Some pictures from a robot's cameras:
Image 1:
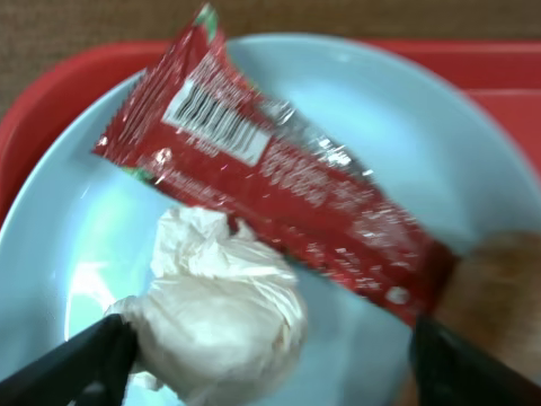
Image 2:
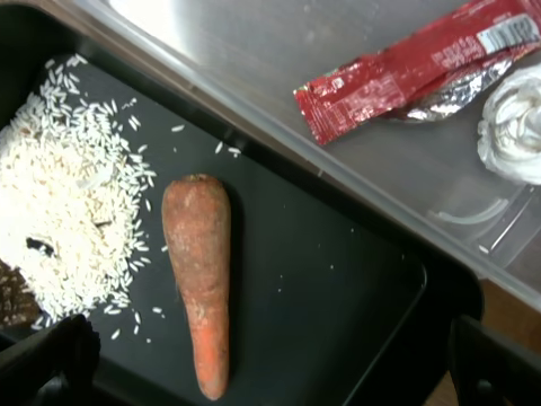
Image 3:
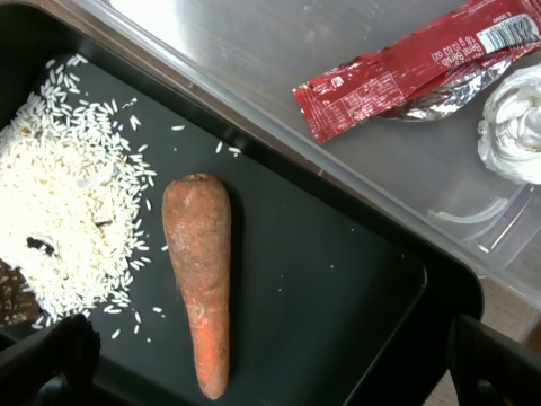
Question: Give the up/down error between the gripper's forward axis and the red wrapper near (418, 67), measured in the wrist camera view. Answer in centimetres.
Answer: 5.4 up

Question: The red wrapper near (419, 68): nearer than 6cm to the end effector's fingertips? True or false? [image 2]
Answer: false

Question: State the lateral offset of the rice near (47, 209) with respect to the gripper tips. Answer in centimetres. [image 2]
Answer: 12.4 to the left

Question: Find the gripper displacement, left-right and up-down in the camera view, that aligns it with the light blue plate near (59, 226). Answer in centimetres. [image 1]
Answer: 6.8 to the left / 1.4 up

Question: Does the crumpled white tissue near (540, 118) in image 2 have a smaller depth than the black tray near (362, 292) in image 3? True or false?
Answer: true

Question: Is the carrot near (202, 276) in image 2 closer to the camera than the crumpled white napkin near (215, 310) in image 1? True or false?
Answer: false

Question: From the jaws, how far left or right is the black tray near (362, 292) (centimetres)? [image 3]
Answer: 5.4 to the right

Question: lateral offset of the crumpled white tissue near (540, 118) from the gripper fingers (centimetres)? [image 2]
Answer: 11.8 to the right

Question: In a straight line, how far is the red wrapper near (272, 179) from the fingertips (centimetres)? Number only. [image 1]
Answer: 4.6

